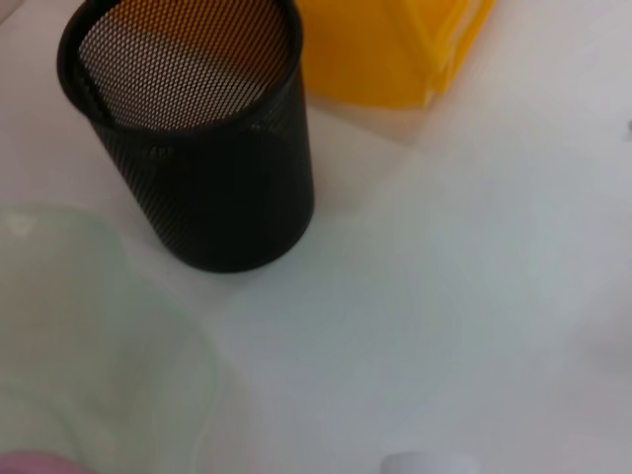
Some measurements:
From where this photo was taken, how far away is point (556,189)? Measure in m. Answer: 0.296
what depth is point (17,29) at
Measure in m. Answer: 0.371
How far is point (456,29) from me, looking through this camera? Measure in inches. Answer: 10.8
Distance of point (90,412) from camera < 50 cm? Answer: Yes
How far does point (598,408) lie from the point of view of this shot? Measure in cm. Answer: 24.6
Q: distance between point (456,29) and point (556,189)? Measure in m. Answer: 0.091
